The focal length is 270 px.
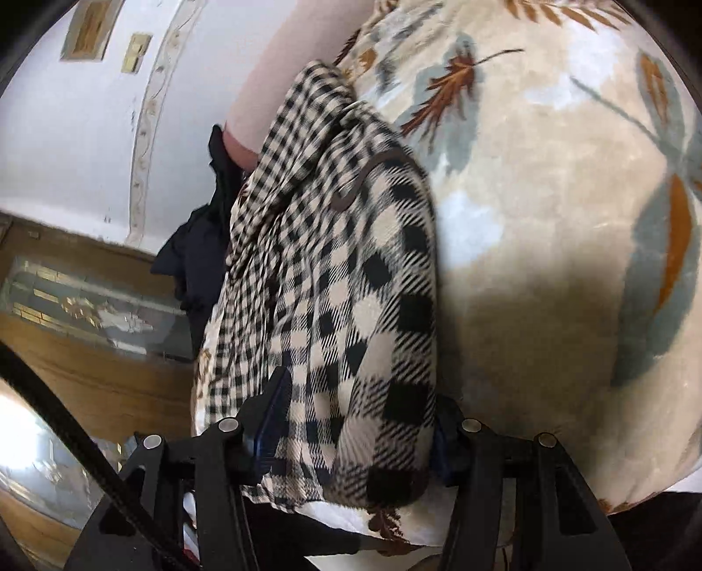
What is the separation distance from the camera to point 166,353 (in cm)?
109.1

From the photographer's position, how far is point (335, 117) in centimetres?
26.0

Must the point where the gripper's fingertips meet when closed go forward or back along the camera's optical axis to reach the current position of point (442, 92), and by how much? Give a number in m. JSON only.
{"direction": "forward", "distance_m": 0.024}

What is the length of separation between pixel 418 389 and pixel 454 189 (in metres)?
0.107

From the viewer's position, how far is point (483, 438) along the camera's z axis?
0.220 feet

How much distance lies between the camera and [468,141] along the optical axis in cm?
12.6

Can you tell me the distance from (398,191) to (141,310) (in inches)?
56.79

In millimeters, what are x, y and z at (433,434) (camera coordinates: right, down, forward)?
(29, 44, 79)

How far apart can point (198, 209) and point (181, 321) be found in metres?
0.702

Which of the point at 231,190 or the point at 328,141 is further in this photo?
the point at 231,190

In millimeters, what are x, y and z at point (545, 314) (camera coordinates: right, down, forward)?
(72, 5, 79)

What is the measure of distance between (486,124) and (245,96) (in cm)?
70.1

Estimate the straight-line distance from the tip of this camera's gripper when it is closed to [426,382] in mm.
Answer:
51

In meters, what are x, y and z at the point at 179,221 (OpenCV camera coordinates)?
(-0.865, -0.416, 1.165)

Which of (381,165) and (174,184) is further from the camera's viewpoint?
(174,184)

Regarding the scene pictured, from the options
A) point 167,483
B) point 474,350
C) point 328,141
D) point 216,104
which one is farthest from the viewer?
point 216,104

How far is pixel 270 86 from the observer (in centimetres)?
49.0

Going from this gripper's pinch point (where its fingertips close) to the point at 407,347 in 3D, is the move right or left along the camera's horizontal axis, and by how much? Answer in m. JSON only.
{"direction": "right", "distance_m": 0.020}

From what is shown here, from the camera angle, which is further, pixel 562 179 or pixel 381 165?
pixel 381 165

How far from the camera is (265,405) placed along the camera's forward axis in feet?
0.294

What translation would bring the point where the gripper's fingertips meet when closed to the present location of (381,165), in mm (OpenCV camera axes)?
(20, -118, 18)

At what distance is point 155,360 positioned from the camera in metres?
1.042

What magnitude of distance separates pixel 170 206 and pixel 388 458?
4.685 ft

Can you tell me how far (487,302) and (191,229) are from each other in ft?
2.707

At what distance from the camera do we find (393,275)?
10.8 cm

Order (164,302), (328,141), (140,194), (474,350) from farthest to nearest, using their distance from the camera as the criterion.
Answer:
(164,302)
(140,194)
(328,141)
(474,350)

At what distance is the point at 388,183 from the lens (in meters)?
0.136
